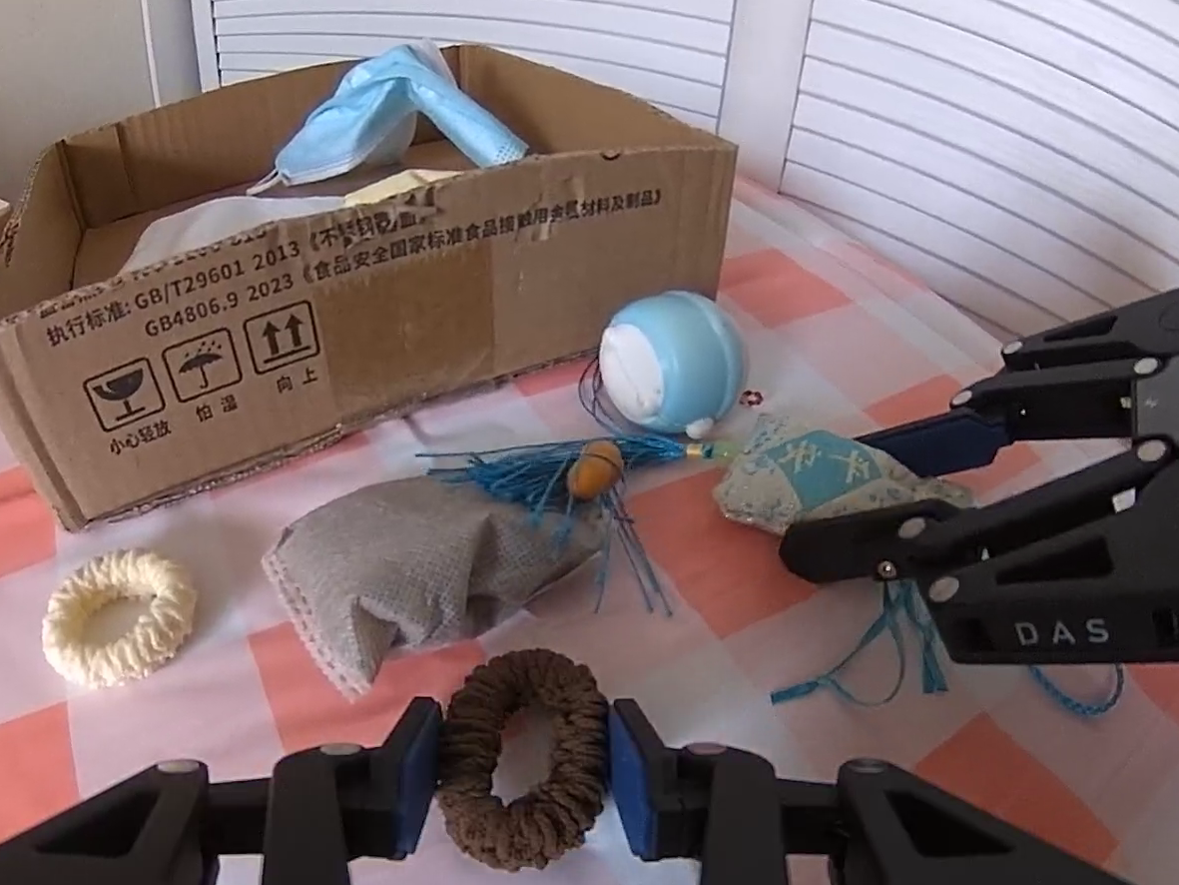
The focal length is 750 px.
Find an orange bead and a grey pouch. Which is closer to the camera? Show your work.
Orange bead: at (595, 468), depth ≈ 19.9 cm
Grey pouch: at (425, 568), depth ≈ 16.8 cm
Comparison: 16.8 < 19.9
Closer to the camera: grey pouch
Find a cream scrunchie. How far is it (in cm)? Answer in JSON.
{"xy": [121, 613], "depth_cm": 18.5}
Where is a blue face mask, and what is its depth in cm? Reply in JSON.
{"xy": [385, 119], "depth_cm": 31.6}
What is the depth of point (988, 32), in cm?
28.6
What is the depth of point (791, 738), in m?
0.170
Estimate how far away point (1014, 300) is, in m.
0.379
